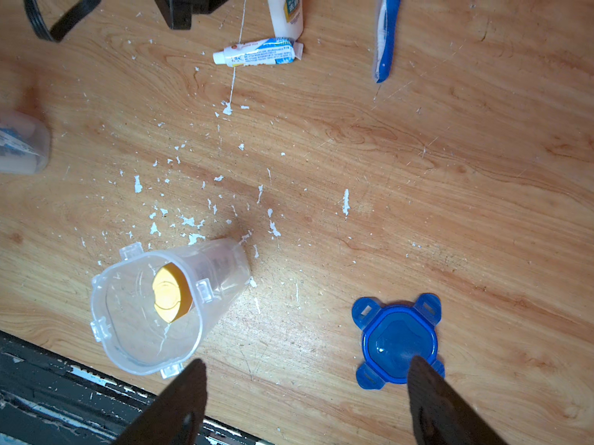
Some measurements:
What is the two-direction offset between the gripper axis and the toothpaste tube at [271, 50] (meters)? Left 0.044 m; up 0.121 m.
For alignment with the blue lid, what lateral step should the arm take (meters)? Right 0.104 m.
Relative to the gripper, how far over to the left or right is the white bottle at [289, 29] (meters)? Left 0.023 m.
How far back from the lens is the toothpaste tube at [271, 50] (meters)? 0.286 m.
